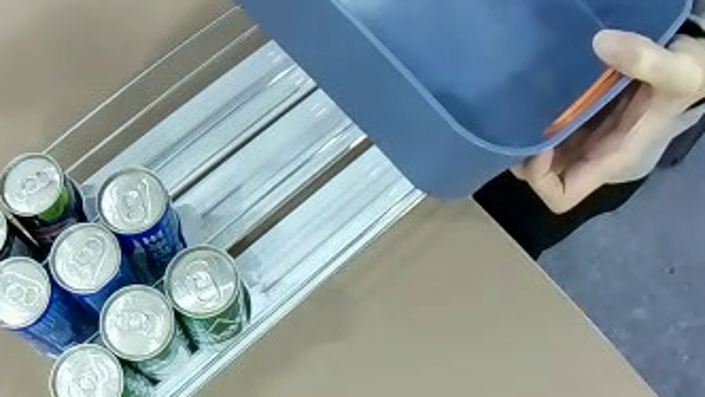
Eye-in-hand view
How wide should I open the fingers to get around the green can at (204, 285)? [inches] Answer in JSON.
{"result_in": 1.9}
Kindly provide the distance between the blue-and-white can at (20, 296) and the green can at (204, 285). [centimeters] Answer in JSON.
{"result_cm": 13.1}
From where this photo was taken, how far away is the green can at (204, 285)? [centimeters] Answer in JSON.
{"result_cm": 51.6}
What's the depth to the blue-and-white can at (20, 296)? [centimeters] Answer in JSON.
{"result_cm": 51.4}
